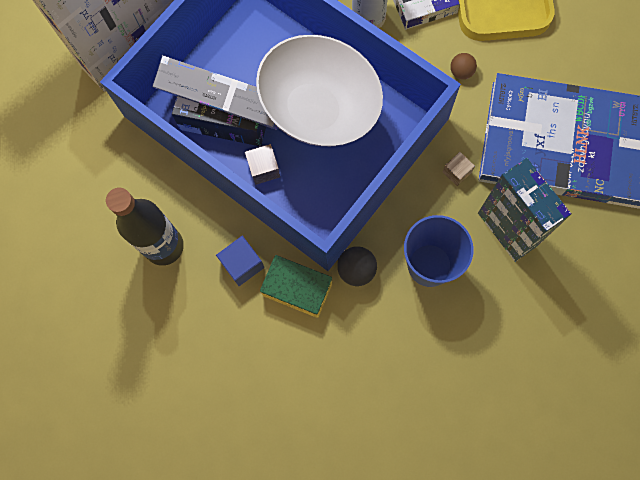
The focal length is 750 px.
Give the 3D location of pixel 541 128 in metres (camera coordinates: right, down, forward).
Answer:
(0.326, -0.164, 1.103)

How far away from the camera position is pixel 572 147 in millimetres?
1095

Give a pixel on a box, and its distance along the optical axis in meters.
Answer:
(211, 90), 1.064 meters

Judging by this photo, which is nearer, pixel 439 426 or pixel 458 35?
pixel 439 426

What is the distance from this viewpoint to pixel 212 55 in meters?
1.179

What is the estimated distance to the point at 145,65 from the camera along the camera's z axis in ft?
3.592

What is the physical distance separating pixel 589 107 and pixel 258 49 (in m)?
0.511

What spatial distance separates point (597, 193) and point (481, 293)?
0.220 metres

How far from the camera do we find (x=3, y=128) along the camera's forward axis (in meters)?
1.162

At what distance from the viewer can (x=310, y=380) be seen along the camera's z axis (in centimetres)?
105.5

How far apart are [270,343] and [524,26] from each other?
0.618m

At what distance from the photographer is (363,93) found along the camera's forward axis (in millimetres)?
1059

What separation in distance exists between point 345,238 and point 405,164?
14.0 centimetres

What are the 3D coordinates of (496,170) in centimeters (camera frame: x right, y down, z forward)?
(25.6, -10.1, 108.9)

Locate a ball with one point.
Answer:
(357, 266)

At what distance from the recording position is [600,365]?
3.439 ft

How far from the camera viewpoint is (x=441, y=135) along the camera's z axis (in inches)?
44.81

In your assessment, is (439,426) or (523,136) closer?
(439,426)

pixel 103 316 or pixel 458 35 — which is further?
pixel 458 35
